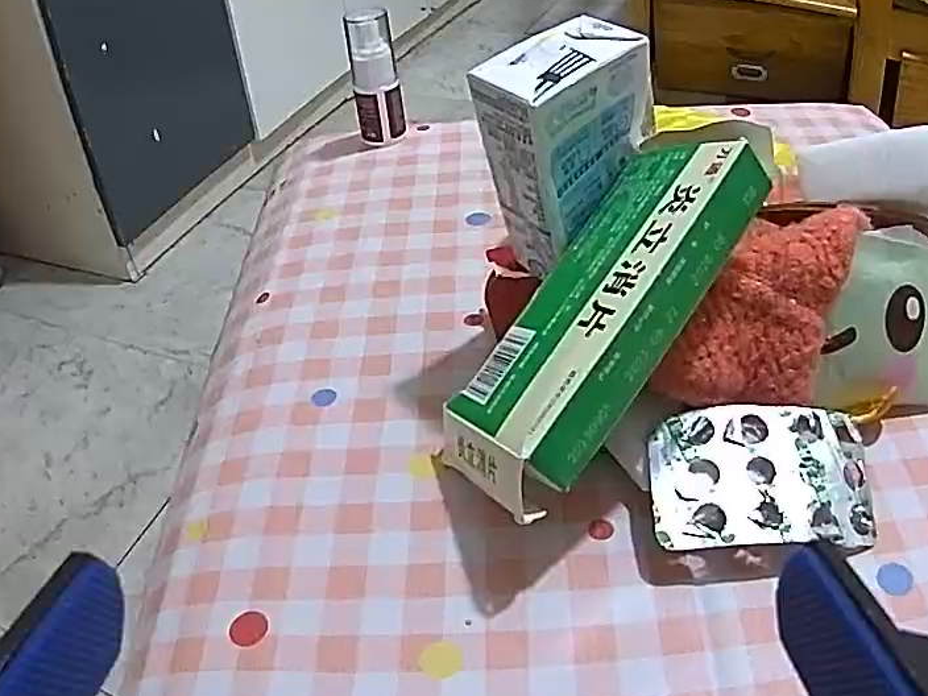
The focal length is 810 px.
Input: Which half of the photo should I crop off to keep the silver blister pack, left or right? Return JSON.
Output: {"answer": "left"}
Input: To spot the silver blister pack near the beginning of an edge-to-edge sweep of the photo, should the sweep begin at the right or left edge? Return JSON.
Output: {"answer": "right"}
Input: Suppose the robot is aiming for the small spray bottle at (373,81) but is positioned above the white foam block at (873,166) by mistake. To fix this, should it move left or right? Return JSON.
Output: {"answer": "left"}
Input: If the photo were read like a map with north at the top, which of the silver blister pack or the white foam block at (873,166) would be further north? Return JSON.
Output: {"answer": "the white foam block"}
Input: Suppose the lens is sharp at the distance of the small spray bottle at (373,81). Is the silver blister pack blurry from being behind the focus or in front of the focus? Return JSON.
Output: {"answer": "in front of the focus"}
